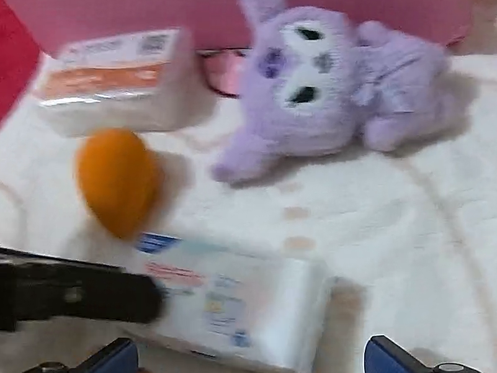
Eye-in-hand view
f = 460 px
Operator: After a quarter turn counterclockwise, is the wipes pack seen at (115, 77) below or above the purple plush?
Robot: below
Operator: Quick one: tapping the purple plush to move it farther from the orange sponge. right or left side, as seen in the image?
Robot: left
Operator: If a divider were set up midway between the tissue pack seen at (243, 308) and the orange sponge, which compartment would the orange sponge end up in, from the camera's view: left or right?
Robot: left
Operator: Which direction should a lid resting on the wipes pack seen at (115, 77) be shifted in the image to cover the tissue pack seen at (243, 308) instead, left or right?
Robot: right
